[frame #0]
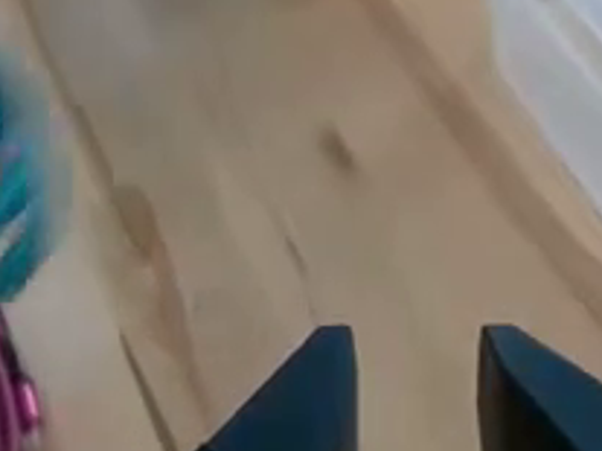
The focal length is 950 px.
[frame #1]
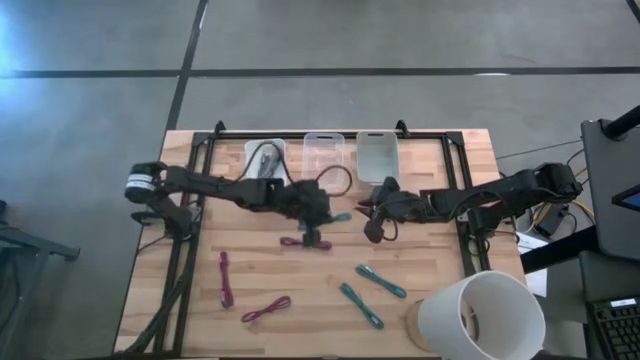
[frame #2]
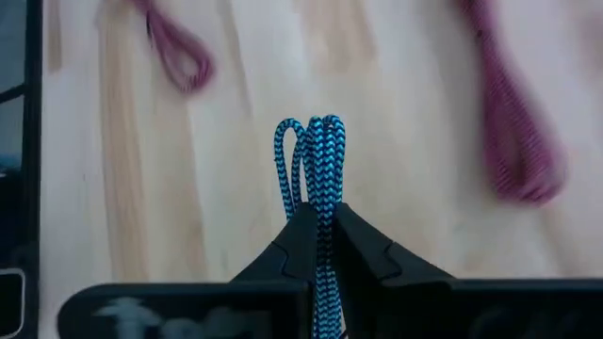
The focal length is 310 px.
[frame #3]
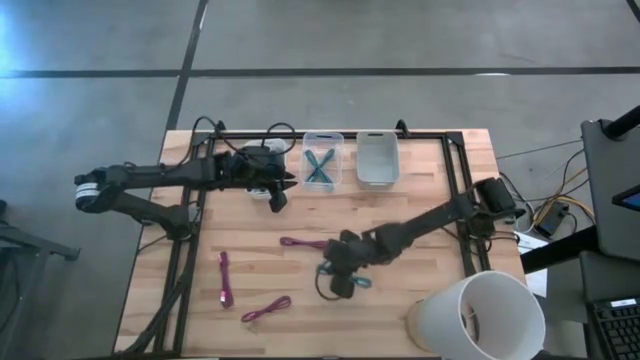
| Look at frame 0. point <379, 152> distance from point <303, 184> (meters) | 0.026 |
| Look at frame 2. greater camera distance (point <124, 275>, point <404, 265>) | point <124, 275> |
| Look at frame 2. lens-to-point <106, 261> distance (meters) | 0.205 |
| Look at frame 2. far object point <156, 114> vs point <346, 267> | point <156, 114> |
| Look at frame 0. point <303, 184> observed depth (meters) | 0.297 |
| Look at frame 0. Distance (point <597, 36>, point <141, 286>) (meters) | 0.146 |
